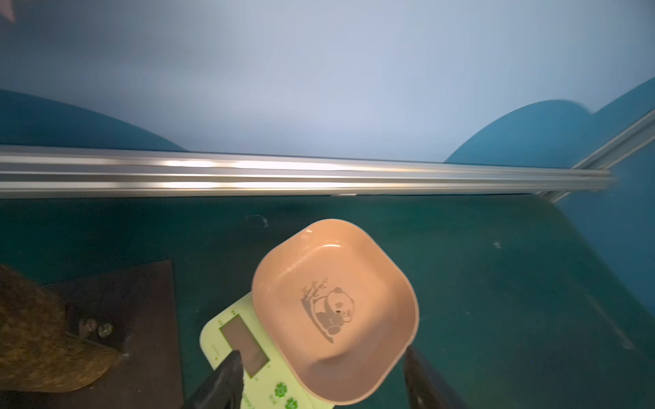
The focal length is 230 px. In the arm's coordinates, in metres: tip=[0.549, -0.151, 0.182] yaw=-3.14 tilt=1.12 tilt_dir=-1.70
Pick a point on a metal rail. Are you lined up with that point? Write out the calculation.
Metal rail: pixel (318, 173)
Going straight down, the gripper lands at: (281, 378)
Error right in the picture ≈ 0.017 m
Error up in the picture ≈ 0.193 m
Picture right, in the arm's axes = (cos(yaw), sin(yaw)) = (cos(-3.14), sin(-3.14)) = (-1.000, -0.002)
Picture up, in the arm's axes = (-sin(yaw), cos(yaw)) = (0.002, -1.000)
Move = error right · picture right + error up · picture up = 0.017 · (-1.000, -0.002) + 0.193 · (0.002, -1.000) = (-0.017, -0.193) m
Goal = tip + move = (0.549, -0.151) + (-0.017, -0.193) = (0.532, -0.344) m
Length of the move = √((-0.017)² + (-0.193)²) = 0.194 m
Lined up (within 0.02 m)? 0.194 ≥ 0.02, so no
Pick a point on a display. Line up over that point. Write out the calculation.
Display: pixel (244, 343)
Going straight down, the gripper lands at: (281, 378)
Error right in the picture ≈ -0.037 m
Error up in the picture ≈ 0.026 m
Picture right, in the arm's axes = (cos(yaw), sin(yaw)) = (cos(-3.14), sin(-3.14)) = (-1.000, -0.002)
Picture up, in the arm's axes = (-sin(yaw), cos(yaw)) = (0.002, -1.000)
Move = error right · picture right + error up · picture up = -0.037 · (-1.000, -0.002) + 0.026 · (0.002, -1.000) = (0.037, -0.026) m
Goal = tip + move = (0.549, -0.151) + (0.037, -0.026) = (0.586, -0.177) m
Length of the move = √(0.037² + (-0.026)²) = 0.045 m
Lined up to begin with (within 0.02 m)? 0.045 ≥ 0.02, so no
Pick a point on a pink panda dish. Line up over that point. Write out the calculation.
Pink panda dish: pixel (337, 308)
Going straight down, the gripper lands at: (281, 378)
Error right in the picture ≈ 0.049 m
Error up in the picture ≈ 0.056 m
Picture right, in the arm's axes = (cos(yaw), sin(yaw)) = (cos(-3.14), sin(-3.14)) = (-1.000, -0.002)
Picture up, in the arm's axes = (-sin(yaw), cos(yaw)) = (0.002, -1.000)
Move = error right · picture right + error up · picture up = 0.049 · (-1.000, -0.002) + 0.056 · (0.002, -1.000) = (-0.049, -0.056) m
Goal = tip + move = (0.549, -0.151) + (-0.049, -0.056) = (0.500, -0.207) m
Length of the move = √((-0.049)² + (-0.056)²) = 0.074 m
Lined up to begin with (within 0.02 m)? 0.074 ≥ 0.02, so no
